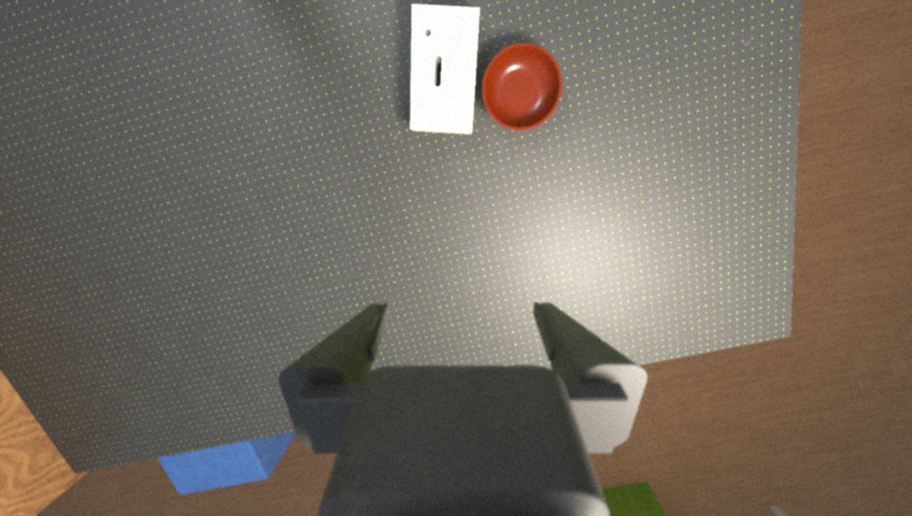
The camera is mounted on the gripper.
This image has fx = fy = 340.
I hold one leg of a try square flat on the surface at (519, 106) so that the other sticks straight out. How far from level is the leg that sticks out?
89 degrees
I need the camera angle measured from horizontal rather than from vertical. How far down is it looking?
73 degrees
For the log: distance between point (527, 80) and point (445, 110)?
9.7 cm
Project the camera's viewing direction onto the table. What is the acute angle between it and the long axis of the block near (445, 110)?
1 degree
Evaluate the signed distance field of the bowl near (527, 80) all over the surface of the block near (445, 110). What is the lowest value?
0.8 cm
